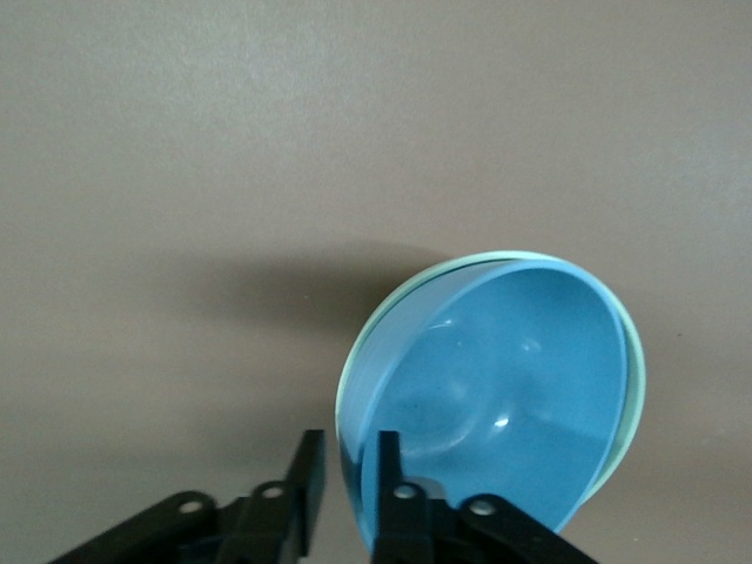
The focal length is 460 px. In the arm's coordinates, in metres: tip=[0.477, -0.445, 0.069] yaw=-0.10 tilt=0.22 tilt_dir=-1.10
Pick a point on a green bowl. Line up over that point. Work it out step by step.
Green bowl: at (636, 351)
Where the gripper would land: (351, 459)
Gap right in the picture ~ 0.145 m
Gap up in the picture ~ 0.010 m
Picture right, in the arm's axes = (cos(yaw), sin(yaw)) = (cos(-0.10), sin(-0.10)) = (0.995, -0.100)
Picture up, in the arm's axes = (-sin(yaw), cos(yaw)) = (0.100, 0.995)
Move = gap right * picture right + gap up * picture up = 0.145 * (0.995, -0.100) + 0.010 * (0.100, 0.995) = (0.145, -0.005) m
Goal = tip + move = (0.477, -0.445) + (0.145, -0.005) = (0.622, -0.450) m
Length of the move = sqrt(0.145**2 + (-0.005)**2) = 0.145 m
Lined up before moving (within 0.02 m)? 0.145 >= 0.02, so no
